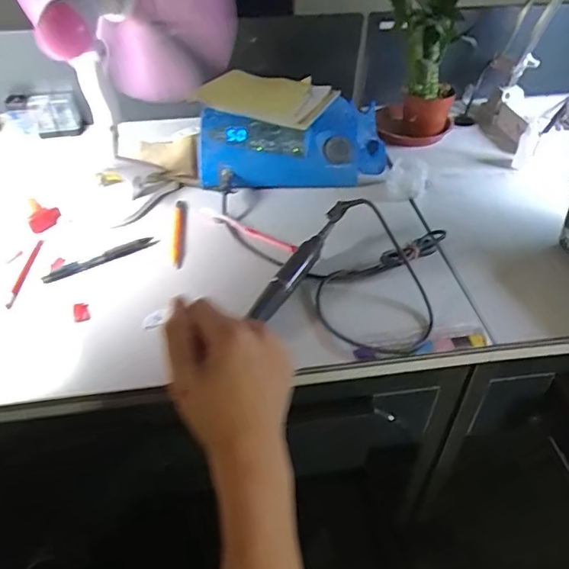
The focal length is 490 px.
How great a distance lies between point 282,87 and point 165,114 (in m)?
0.187

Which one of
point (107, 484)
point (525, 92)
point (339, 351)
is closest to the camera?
point (339, 351)

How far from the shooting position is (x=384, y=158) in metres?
0.645

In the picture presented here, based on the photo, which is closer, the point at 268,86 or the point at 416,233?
the point at 416,233

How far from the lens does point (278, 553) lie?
0.940 feet

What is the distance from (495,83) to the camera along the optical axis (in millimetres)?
771

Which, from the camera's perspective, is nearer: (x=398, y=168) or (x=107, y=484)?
(x=107, y=484)

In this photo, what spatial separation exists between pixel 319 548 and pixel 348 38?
816 millimetres

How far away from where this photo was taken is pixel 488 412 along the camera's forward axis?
0.577m

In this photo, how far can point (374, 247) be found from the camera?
0.574 metres

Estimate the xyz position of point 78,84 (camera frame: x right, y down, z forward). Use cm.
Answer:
(-29.1, -28.3, 68.5)

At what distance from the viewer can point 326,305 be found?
0.492 m

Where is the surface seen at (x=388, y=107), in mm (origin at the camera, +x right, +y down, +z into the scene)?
(164, -278, 764)

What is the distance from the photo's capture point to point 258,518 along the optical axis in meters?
0.290

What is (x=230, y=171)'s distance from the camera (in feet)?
2.026

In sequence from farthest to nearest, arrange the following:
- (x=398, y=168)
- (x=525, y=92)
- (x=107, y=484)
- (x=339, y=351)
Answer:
1. (x=525, y=92)
2. (x=398, y=168)
3. (x=107, y=484)
4. (x=339, y=351)

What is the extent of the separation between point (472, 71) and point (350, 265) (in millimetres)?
462

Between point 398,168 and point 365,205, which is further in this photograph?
point 398,168

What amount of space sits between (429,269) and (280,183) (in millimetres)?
229

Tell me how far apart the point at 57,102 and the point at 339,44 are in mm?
447

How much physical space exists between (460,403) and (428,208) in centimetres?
24.6

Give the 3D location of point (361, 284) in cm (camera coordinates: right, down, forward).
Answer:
(8.2, 0.0, 52.1)

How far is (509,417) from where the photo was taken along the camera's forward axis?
23.46 inches
